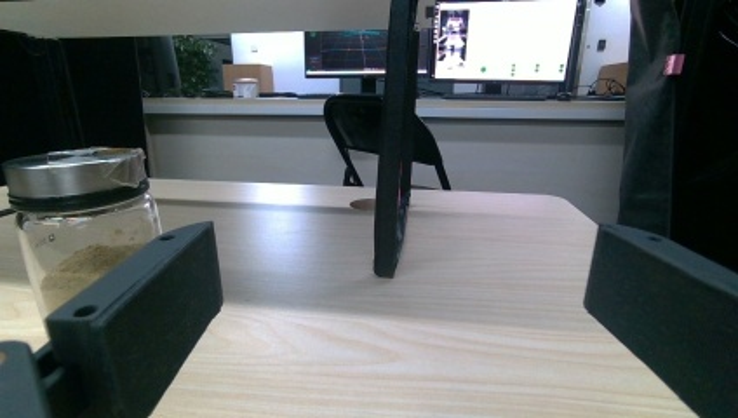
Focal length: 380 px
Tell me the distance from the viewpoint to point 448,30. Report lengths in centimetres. ~175.4cm
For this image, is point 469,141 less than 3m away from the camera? yes
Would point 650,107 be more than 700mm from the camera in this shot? yes
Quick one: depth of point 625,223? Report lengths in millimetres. ~1249mm
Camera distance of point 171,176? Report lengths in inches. ~71.6in
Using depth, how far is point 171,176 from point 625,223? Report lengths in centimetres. ~189.8cm
